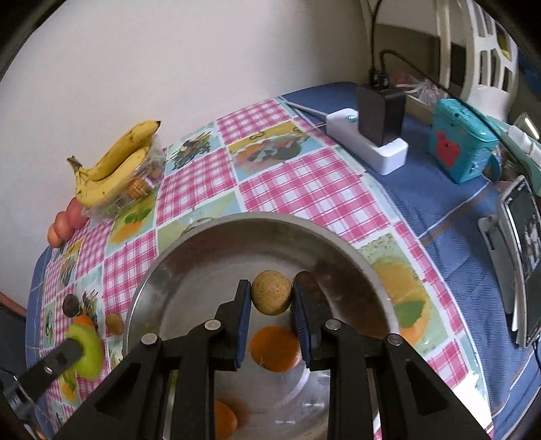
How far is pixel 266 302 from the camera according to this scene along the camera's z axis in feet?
0.363

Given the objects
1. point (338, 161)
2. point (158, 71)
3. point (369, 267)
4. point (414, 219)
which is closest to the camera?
point (369, 267)

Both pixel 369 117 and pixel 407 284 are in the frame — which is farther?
pixel 369 117

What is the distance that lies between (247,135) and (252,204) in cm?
16.4

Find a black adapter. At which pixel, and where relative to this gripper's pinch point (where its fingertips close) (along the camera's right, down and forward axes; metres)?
(380, 113), offset (0.109, -0.154, 0.030)

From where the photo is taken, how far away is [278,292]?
0.112m

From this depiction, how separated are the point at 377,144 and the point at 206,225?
20.1 cm

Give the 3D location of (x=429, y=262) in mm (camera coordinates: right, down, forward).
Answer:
(143, 26, 143)

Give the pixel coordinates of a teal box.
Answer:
(460, 142)

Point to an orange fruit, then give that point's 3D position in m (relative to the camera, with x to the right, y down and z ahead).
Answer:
[274,349], at (0.003, 0.076, 0.120)

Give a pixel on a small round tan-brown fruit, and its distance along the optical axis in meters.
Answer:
[271,293], 0.112 meters

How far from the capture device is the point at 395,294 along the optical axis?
5.55 inches

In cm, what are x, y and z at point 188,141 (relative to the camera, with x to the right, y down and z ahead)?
(-16.2, -18.2, 36.6)

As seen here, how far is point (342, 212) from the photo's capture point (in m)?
0.190

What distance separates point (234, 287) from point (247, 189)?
111mm

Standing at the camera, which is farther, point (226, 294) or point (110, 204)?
point (110, 204)

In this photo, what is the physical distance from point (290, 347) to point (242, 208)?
0.150 metres

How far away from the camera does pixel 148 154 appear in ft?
0.929

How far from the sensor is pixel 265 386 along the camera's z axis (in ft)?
0.433

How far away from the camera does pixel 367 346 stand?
0.227 feet

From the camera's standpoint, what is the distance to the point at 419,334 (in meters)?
0.117
